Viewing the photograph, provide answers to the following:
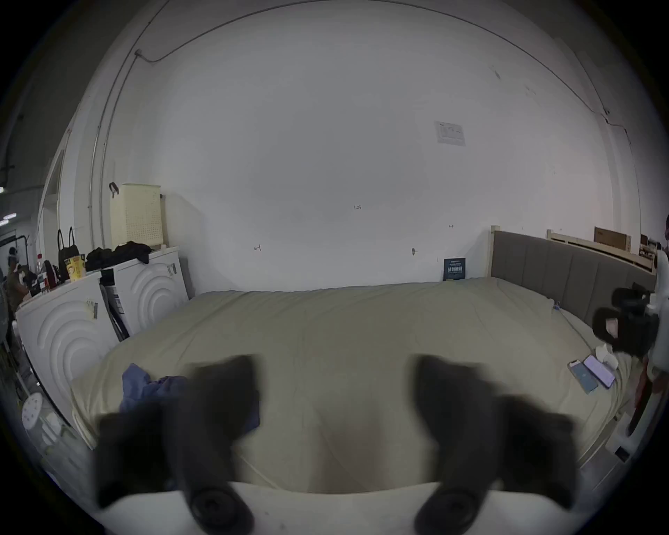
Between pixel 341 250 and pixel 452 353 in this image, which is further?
pixel 341 250

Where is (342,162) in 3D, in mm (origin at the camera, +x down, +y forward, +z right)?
(-637, 1083, 46)

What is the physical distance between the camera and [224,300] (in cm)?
102.7

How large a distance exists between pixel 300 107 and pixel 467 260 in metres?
1.52

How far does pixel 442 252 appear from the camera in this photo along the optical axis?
118.7cm

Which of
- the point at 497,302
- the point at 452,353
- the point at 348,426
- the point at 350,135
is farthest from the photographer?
the point at 350,135

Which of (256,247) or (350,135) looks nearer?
(350,135)

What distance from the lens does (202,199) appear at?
1160mm

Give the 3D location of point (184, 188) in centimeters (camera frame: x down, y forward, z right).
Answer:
(-60.9, 114.0, -114.3)

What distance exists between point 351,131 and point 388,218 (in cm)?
59.9

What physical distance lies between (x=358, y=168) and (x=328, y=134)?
291 mm

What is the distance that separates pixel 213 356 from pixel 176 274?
0.90 metres

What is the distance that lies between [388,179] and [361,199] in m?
0.21

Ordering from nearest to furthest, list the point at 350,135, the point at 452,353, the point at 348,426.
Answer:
the point at 348,426
the point at 452,353
the point at 350,135

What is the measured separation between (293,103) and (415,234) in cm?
118.4

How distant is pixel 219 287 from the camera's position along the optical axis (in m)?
1.31

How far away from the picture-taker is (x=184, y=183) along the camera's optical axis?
1.13 meters

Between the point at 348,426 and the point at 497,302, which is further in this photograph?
the point at 497,302

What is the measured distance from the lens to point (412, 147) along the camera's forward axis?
103.3 cm

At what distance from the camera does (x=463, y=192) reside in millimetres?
1078

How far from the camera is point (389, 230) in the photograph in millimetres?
1172

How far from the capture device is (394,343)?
1.966 feet

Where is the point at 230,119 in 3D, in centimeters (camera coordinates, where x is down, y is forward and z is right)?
(-106.1, 101.5, -74.3)
